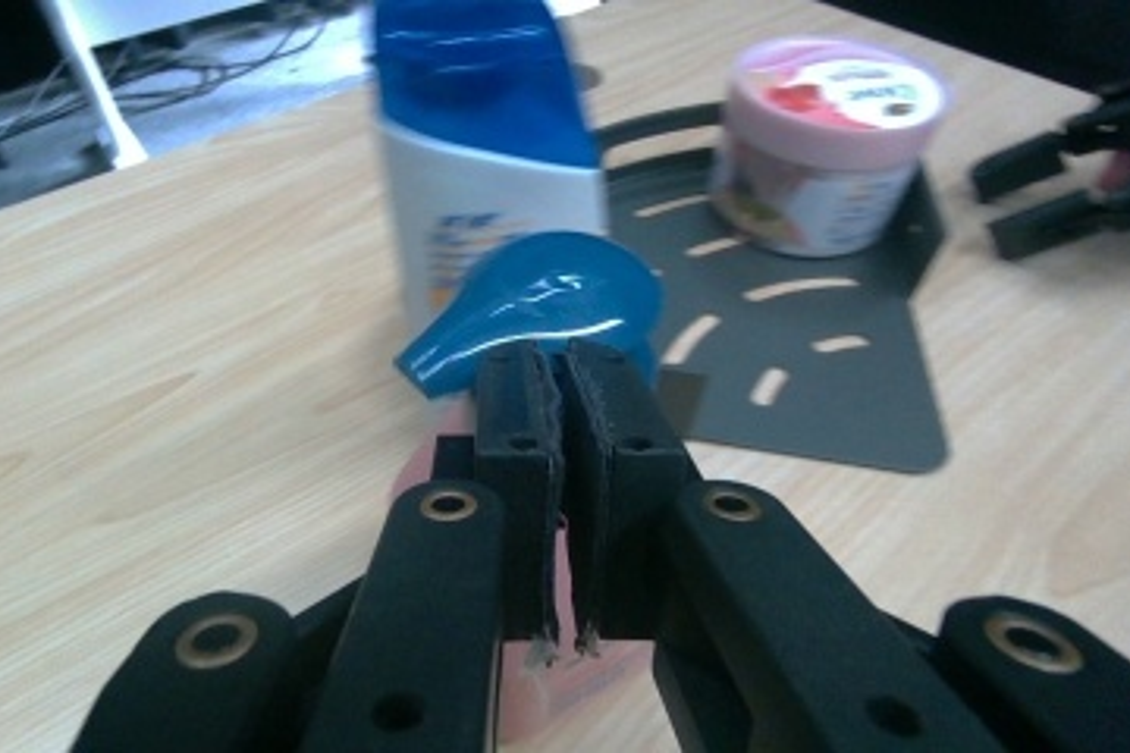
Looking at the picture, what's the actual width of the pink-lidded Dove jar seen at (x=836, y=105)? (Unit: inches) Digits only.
3.3
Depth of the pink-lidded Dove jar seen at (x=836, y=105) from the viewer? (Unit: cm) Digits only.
30.2
